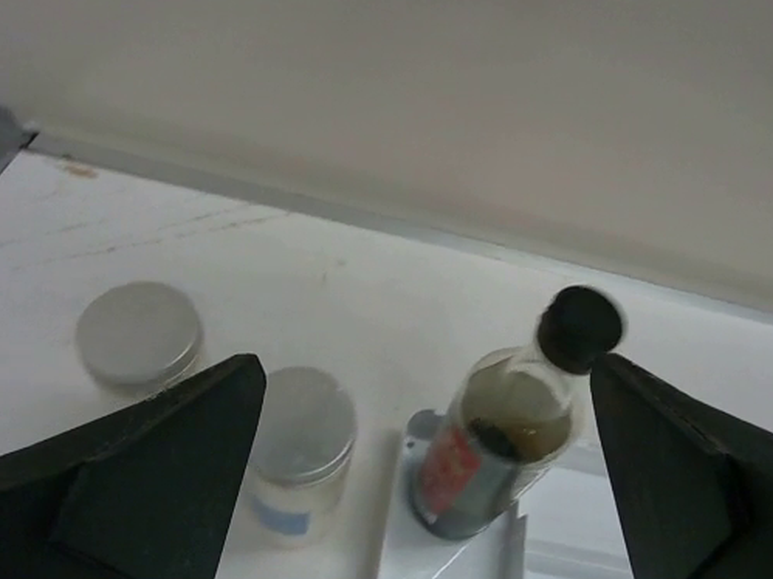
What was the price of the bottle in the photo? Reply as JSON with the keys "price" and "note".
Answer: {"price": null, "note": "The photo can't show what the bottle cost."}
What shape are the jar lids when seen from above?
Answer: Round and flat
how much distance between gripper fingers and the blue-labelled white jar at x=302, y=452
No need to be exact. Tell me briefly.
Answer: Right now, the blue-labelled white jar at x=302, y=452 is 16 cm from the gripper tips.
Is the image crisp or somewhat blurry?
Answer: Somewhat blurry
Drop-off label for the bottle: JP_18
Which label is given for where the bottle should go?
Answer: The bottle should go to JP_18.
